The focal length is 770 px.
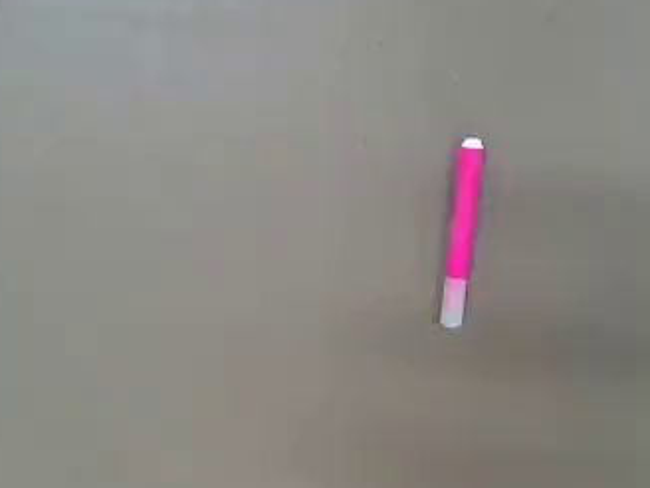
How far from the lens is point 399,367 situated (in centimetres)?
56.5

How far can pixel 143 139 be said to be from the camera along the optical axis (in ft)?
1.788

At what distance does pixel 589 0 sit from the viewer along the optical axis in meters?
0.508

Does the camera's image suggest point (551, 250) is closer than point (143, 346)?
Yes

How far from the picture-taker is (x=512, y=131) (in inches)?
20.73

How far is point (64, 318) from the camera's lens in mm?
575

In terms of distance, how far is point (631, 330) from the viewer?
1.796ft

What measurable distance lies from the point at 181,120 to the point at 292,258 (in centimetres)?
12.2

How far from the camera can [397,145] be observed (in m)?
0.534

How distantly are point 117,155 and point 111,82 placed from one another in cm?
4.9

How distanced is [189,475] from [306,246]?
205 mm

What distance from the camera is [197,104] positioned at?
1.765 feet

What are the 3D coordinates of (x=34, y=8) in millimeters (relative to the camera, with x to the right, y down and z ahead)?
(-194, -156, 533)

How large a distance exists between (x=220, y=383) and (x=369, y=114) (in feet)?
0.743

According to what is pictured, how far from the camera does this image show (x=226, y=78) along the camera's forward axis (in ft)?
1.750

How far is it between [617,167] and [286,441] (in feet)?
1.026

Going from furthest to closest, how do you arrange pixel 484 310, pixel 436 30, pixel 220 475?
1. pixel 220 475
2. pixel 484 310
3. pixel 436 30

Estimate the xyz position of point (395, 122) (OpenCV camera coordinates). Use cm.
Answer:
(4.8, -8.2, 53.1)

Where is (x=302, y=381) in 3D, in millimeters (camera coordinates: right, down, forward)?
(-17, 104, 572)

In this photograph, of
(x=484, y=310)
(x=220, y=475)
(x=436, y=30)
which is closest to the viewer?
(x=436, y=30)

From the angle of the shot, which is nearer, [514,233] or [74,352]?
[514,233]

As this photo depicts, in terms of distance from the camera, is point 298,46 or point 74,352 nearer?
point 298,46

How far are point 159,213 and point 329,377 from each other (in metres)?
0.172
